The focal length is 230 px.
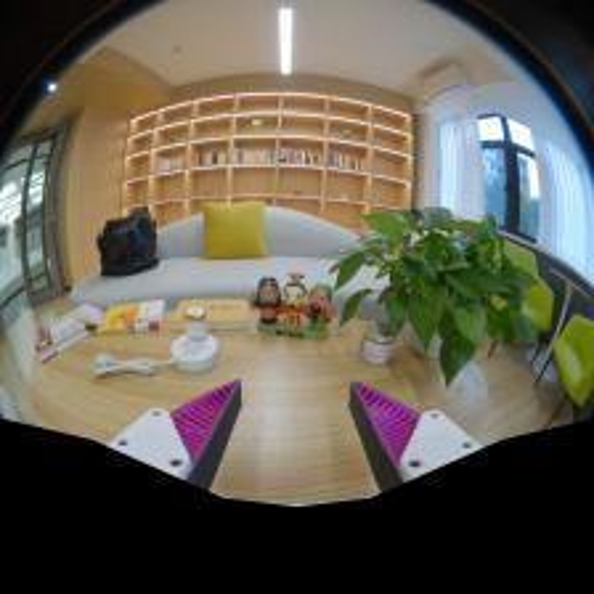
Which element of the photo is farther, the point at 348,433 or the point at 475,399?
the point at 475,399

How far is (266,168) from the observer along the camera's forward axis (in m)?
2.520

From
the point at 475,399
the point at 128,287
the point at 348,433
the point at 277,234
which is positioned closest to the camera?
the point at 348,433

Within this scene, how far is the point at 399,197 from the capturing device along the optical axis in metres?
2.752

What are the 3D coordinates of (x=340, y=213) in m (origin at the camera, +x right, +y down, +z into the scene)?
(0.556, -1.062, 2.818)

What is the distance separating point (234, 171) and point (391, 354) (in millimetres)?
2795

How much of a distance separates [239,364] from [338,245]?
1.218m

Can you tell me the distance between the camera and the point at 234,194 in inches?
98.65

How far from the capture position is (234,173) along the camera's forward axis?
2497 millimetres

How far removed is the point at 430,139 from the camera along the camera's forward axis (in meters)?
2.050

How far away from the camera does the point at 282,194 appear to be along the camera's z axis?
254.8cm

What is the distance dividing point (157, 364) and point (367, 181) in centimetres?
286.0

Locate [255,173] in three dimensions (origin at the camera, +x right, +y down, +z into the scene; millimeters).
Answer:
(-508, -1498, 2529)

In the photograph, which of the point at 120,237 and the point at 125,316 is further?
the point at 120,237

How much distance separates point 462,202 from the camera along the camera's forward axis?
6.734ft

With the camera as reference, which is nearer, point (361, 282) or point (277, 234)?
point (361, 282)

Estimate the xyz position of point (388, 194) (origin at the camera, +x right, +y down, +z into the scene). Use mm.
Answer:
(1241, -1381, 2779)

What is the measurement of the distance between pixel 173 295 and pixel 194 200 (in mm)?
2179

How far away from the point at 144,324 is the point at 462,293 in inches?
26.08

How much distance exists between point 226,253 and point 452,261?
1207 mm

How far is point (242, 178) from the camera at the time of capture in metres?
2.535

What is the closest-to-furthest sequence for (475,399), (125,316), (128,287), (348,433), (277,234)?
(348,433) < (475,399) < (125,316) < (128,287) < (277,234)

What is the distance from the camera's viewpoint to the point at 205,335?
44.1cm
